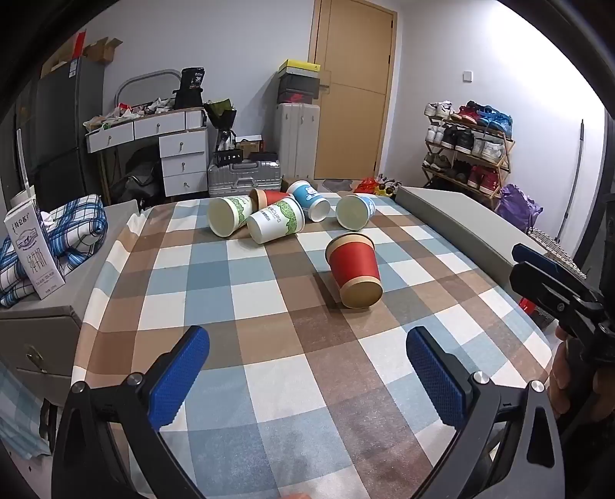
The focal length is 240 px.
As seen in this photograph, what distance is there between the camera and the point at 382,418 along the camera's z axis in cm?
17.3

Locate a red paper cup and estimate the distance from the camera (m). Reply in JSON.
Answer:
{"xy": [354, 270], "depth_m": 0.273}

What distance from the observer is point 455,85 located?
121.4 cm

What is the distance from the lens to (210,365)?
0.204 metres

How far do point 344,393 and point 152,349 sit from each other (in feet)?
0.673

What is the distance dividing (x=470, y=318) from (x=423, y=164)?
5.234 ft

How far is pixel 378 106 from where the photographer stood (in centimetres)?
196.4

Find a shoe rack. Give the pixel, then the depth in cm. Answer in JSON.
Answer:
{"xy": [476, 156], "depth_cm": 107.3}

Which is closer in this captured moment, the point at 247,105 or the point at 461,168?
the point at 461,168

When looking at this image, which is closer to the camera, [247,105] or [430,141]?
[430,141]

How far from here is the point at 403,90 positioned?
5.917 ft

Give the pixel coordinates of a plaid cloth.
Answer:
(73, 230)

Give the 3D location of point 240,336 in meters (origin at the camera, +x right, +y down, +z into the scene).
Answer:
(-0.072, 0.080, 0.240)

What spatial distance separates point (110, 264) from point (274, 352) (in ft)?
0.970

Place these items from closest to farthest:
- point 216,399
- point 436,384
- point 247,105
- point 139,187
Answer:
1. point 436,384
2. point 216,399
3. point 139,187
4. point 247,105

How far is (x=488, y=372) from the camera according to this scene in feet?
0.672

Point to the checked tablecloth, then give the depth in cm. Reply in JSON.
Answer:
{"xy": [268, 345], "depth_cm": 23.5}

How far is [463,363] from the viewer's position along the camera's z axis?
0.222m

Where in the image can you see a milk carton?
(34, 253)

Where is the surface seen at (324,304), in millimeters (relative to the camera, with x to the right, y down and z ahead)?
(21, 53, 294)

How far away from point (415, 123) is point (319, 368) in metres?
2.366

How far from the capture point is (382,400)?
189mm
